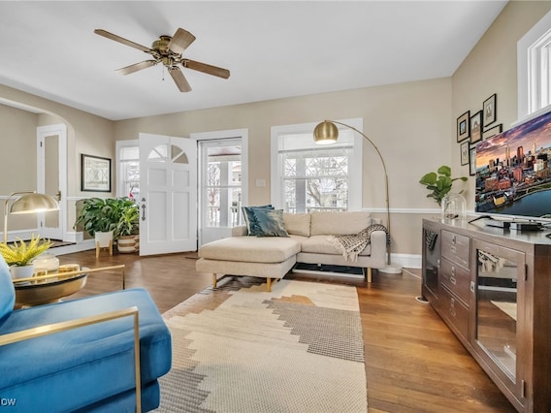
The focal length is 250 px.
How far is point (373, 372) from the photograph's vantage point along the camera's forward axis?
1374 mm

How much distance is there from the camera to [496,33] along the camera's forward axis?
2.29 m

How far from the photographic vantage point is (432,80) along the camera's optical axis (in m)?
3.39

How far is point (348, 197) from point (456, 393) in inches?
110

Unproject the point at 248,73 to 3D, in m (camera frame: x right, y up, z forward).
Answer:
(-0.35, 1.75, 3.21)

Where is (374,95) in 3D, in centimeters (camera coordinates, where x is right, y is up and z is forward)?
(145, 162, 360)

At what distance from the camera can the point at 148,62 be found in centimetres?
249

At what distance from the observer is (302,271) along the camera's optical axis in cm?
330

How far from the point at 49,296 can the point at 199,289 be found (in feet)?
4.66

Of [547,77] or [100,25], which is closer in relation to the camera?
[547,77]

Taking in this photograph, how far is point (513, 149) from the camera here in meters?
1.56

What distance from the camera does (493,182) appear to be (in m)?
1.76

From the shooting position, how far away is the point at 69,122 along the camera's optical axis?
4.34m

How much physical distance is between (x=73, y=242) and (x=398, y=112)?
234 inches

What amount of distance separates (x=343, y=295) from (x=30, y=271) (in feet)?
7.91

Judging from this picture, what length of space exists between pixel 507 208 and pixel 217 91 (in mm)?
3667

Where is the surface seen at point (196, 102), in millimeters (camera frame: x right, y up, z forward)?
(-1347, 1777, 4164)

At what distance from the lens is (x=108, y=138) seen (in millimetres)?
5029

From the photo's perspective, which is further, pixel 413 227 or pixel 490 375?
pixel 413 227

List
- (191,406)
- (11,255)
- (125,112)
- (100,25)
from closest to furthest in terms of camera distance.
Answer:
(191,406)
(11,255)
(100,25)
(125,112)

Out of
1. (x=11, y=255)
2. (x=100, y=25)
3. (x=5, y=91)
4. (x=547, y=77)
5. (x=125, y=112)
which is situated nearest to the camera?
(x=11, y=255)

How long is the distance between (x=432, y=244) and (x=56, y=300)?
273cm

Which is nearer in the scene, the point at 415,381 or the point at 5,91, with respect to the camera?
the point at 415,381
